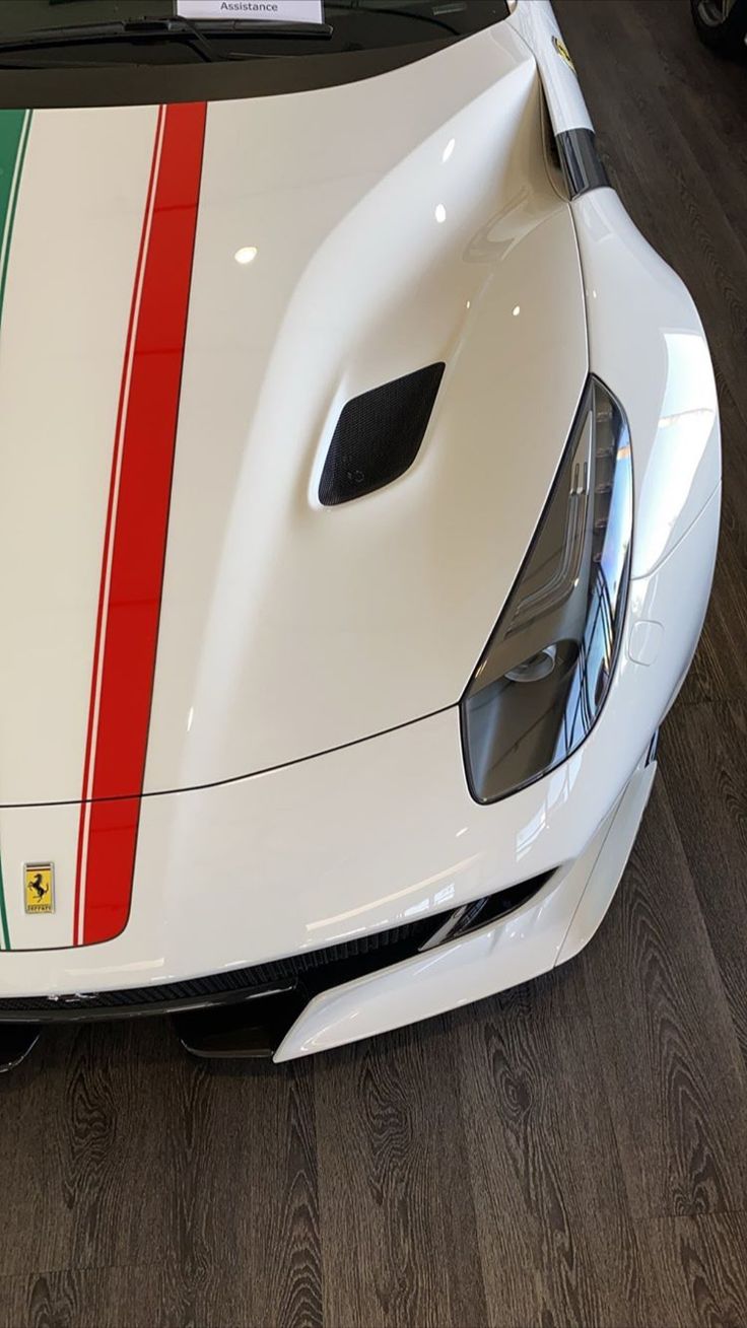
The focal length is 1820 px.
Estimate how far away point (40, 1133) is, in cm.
271.4
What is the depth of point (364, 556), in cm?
251.2
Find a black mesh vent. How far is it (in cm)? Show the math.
Pixel: (379, 436)
Edges: (323, 502), (438, 364)
Apparent span = √((438 - 323)² + (502 - 364)²) = 180 px
Physical span ≈ 26.0 cm
Distance from the camera = focal length × physical span / apparent span = 1820 × 26.0 / 180 = 262.9 cm
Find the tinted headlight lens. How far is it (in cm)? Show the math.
Pixel: (557, 614)
Edges: (501, 797), (617, 403)
Apparent span = √((617 - 501)² + (797 - 403)²) = 411 px
Physical span ≈ 55.0 cm
Distance from the camera = focal length × physical span / apparent span = 1820 × 55.0 / 411 = 243.6 cm
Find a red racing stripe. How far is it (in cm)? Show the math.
Pixel: (134, 528)
Edges: (94, 939), (181, 109)
Apparent span = √((181 - 94)² + (939 - 109)²) = 835 px
Physical span ≈ 115.0 cm
Distance from the camera = focal length × physical span / apparent span = 1820 × 115.0 / 835 = 250.7 cm
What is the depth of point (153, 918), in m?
2.33
